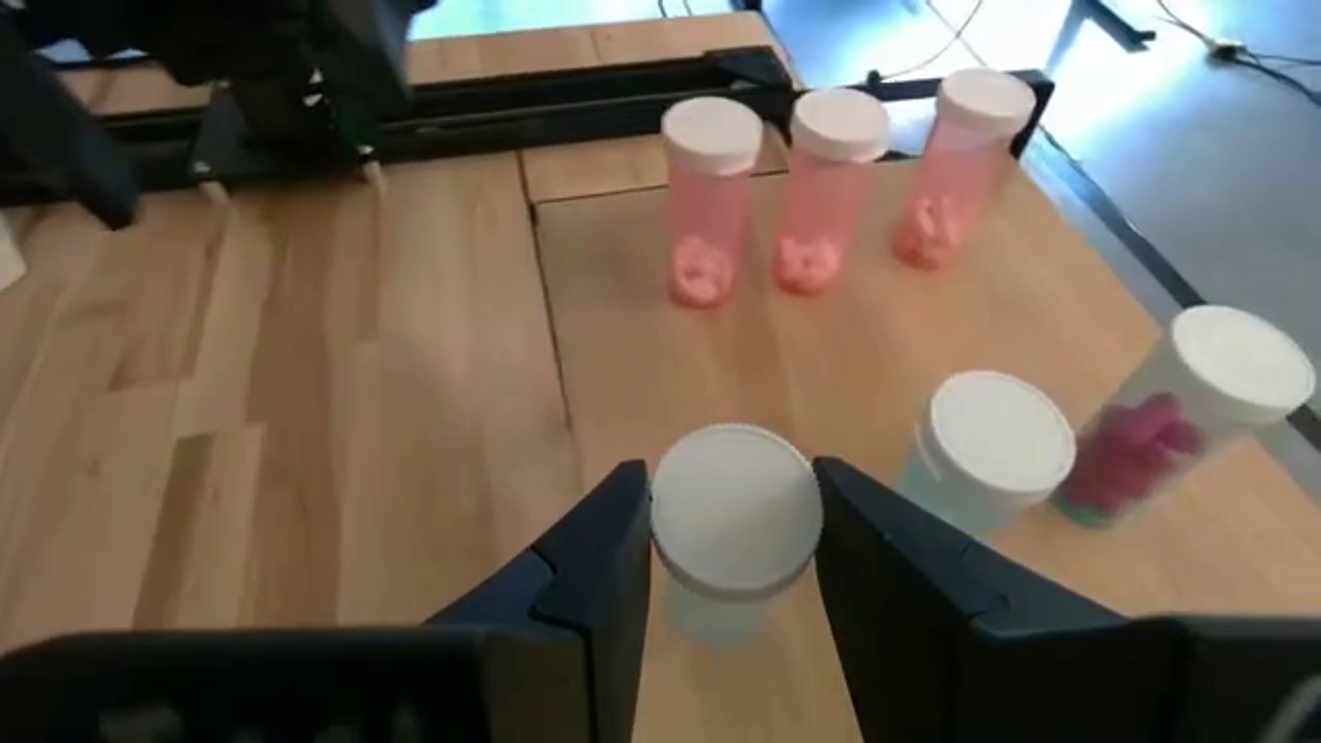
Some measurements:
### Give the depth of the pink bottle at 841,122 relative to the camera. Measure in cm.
18.0 cm

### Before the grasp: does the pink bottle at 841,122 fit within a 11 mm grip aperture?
no

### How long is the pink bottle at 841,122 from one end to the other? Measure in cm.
6.4 cm

